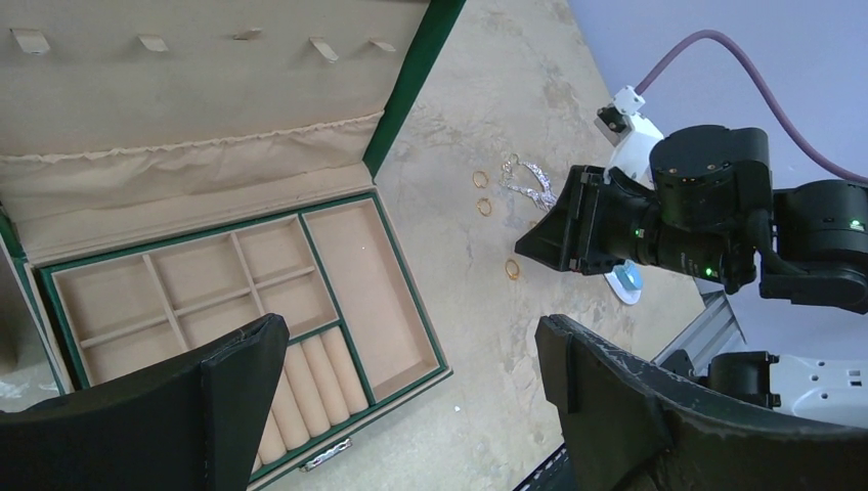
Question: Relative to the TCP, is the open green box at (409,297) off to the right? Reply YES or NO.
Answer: NO.

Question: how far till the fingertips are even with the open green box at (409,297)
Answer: Roughly 0.130 m.

